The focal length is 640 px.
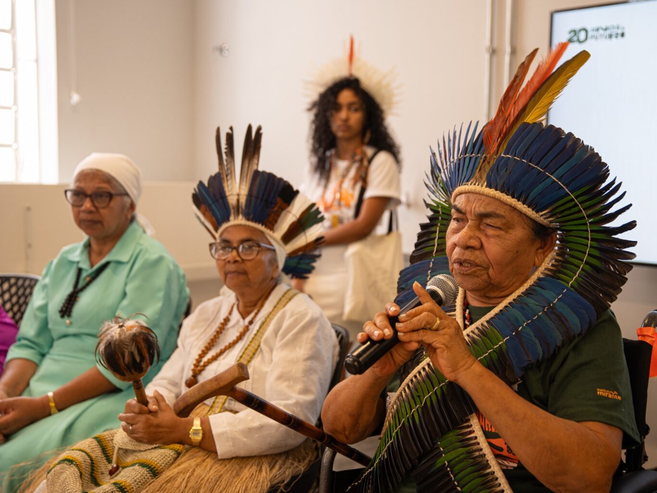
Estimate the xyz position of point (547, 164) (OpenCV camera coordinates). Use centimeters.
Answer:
(51, -19, 148)

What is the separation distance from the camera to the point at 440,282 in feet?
5.35

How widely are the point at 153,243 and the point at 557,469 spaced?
77.1 inches

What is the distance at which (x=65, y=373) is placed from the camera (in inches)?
101

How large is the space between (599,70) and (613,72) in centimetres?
7

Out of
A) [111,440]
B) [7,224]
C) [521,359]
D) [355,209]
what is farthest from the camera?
[7,224]

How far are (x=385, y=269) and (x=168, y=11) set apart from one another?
11.1 ft

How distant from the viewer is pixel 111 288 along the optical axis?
2.64 metres

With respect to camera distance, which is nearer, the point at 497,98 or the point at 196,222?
the point at 497,98

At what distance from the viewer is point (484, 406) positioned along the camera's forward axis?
4.48 ft

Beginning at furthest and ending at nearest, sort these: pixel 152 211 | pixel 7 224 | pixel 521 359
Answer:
pixel 152 211
pixel 7 224
pixel 521 359

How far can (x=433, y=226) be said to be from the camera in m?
1.85

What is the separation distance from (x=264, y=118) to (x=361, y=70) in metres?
1.73

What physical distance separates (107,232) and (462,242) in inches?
69.5

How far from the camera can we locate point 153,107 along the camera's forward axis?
5464mm

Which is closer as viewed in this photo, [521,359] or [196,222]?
[521,359]

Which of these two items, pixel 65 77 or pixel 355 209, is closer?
pixel 355 209

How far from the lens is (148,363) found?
1.66 meters

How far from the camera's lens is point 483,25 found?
3711 mm

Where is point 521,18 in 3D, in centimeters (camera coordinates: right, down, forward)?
(109, -128, 356)

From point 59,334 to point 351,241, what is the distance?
4.87 feet

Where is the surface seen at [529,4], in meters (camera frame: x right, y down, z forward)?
(1.12, -1.34, 3.51)

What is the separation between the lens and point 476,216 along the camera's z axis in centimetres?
154
